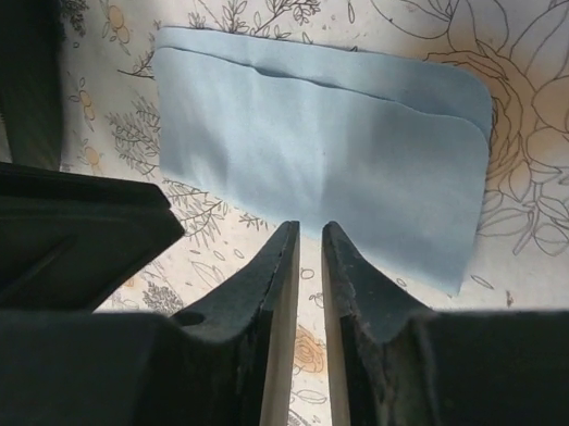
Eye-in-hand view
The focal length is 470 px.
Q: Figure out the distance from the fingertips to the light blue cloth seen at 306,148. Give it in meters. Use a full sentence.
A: From the fingertips, the distance to the light blue cloth seen at 306,148 comes to 0.033 m.
